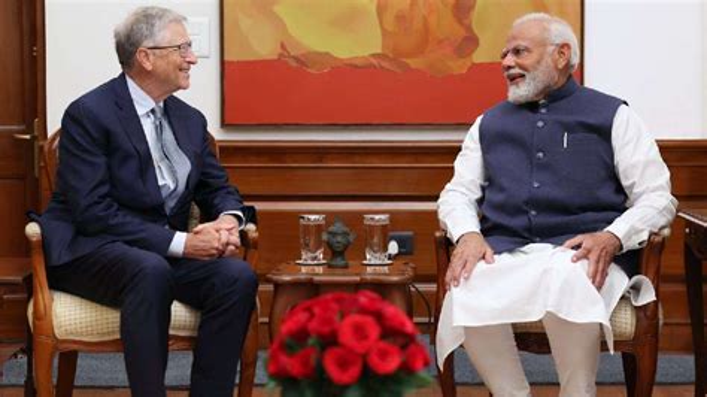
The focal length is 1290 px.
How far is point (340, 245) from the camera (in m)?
4.29
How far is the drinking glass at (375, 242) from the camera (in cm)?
434.8
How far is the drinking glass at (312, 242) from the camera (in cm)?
437.5
